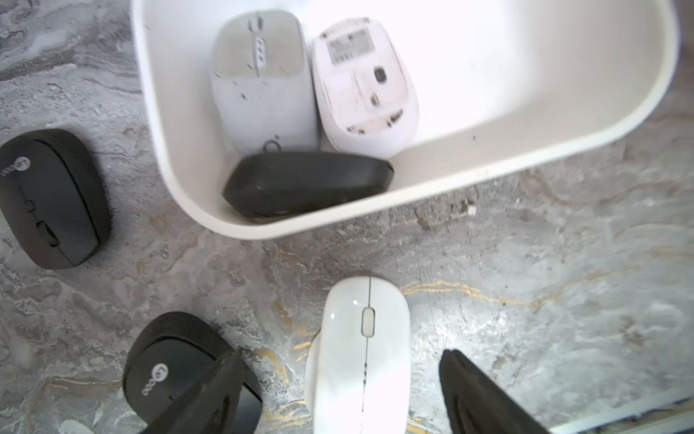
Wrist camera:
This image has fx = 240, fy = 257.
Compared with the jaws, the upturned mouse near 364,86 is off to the right.
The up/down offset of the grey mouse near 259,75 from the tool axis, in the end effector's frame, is 95 mm up.
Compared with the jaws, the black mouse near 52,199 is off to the left.
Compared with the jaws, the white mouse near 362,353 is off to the right.
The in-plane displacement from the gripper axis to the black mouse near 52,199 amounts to 191 mm to the left and 28 mm up.
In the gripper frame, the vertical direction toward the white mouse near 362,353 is down.
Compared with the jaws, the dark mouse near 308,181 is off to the left.
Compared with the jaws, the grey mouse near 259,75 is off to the left.
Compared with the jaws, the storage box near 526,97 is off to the right.
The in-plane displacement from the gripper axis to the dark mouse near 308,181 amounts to 16 mm to the left and 51 mm up.
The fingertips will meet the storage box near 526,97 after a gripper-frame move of 132 mm to the right, 84 mm up and 129 mm forward.
